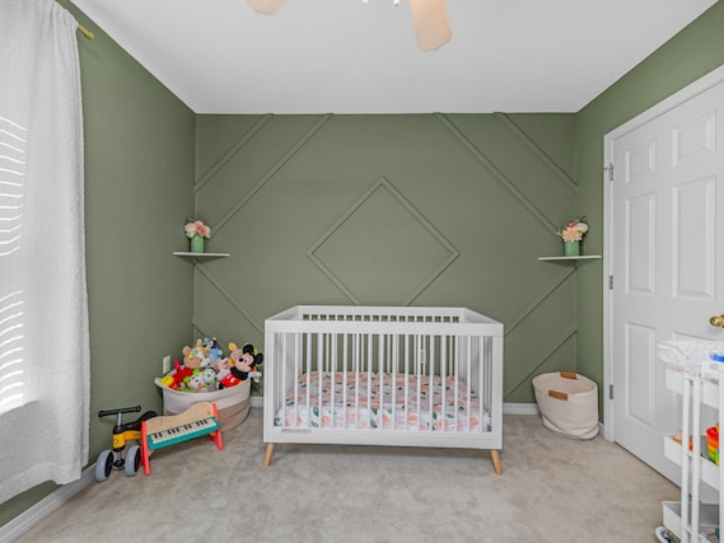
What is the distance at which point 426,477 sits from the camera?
6.33 feet

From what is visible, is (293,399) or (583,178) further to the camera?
(583,178)

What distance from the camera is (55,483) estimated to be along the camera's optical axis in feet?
5.37

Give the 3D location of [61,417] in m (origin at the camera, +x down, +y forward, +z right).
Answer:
(0.61, 1.53, -1.26)

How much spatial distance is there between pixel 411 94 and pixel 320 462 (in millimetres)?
2437

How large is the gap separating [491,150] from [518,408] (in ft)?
6.59

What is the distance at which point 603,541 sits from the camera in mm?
1496

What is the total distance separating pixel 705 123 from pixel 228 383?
304 centimetres

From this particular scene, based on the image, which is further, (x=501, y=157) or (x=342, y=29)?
(x=501, y=157)

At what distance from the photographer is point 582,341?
2.73m

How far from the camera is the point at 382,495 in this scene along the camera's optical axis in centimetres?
177

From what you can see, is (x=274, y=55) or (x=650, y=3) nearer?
(x=650, y=3)

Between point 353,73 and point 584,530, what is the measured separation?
2.66m

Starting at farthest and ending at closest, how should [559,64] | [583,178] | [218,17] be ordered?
[583,178] → [559,64] → [218,17]

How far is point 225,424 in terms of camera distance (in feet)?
8.02

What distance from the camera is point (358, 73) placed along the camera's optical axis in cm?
227

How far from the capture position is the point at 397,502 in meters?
1.72

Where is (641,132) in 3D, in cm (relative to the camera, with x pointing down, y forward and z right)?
(-82, 214, 165)

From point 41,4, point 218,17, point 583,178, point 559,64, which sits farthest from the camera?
point 583,178

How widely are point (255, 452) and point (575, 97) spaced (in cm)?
318

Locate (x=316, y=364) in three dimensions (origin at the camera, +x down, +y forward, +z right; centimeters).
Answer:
(74, 290, -36)

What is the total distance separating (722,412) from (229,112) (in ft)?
10.8

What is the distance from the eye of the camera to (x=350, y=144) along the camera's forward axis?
2.88 meters
